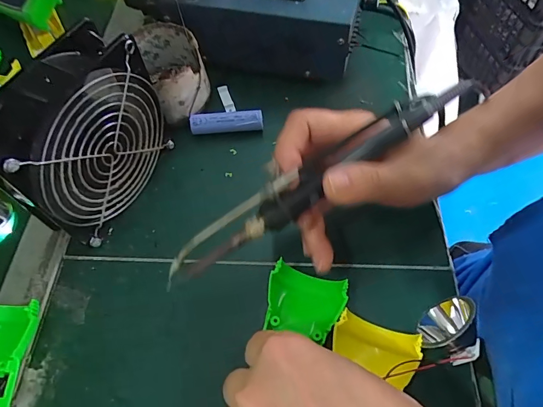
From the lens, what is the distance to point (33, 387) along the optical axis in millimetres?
253

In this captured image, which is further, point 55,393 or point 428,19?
point 428,19

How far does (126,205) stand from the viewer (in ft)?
1.026

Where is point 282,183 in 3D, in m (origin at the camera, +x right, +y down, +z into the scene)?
(0.006, -0.011, 0.213)

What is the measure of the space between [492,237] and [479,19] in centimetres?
110.9

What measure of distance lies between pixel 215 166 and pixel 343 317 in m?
0.172

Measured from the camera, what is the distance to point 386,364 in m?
0.245

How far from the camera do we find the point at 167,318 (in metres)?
0.269

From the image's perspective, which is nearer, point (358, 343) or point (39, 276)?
point (358, 343)

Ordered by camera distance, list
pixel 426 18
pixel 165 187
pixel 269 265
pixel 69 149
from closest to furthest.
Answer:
pixel 69 149 → pixel 269 265 → pixel 165 187 → pixel 426 18

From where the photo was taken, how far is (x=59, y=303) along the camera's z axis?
0.923 ft

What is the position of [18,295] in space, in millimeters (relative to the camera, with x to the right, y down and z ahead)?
(-188, 69, 283)

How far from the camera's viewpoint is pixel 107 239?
0.999 feet

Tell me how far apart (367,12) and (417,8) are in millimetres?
364

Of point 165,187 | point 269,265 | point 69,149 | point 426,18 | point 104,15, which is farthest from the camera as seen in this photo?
point 426,18

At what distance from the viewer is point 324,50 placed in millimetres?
342

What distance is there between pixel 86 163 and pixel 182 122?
11.7cm

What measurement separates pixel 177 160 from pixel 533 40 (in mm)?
1045

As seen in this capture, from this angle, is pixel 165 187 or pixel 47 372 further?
pixel 165 187

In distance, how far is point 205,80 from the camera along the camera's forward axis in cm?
35.1

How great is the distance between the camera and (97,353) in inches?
10.31

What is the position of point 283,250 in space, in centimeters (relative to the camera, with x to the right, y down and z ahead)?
(0.9, 3.6, 29.0)
